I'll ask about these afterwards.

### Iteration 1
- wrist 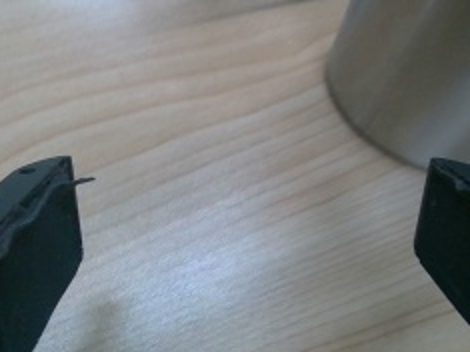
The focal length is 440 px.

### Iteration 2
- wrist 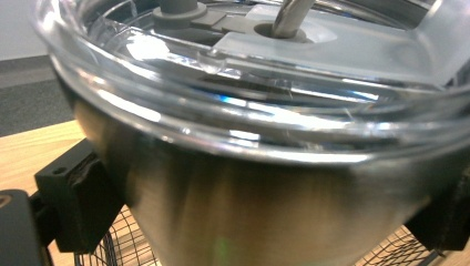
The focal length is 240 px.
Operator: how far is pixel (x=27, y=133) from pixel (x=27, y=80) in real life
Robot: Roughly 135.3cm
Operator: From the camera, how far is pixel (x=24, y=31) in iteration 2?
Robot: Roughly 126.8cm
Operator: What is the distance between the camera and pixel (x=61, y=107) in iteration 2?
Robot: Roughly 118.8cm
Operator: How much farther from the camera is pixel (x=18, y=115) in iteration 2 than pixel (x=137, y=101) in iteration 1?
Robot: 95.5cm
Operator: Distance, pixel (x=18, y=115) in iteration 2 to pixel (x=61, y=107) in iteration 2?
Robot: Roughly 17.5cm
